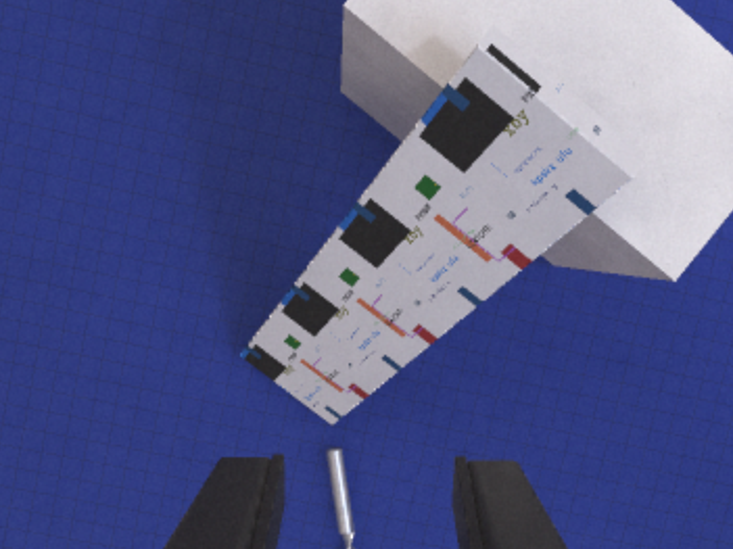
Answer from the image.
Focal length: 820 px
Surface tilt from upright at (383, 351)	39 deg
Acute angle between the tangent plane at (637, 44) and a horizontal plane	0 deg
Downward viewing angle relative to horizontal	87 deg
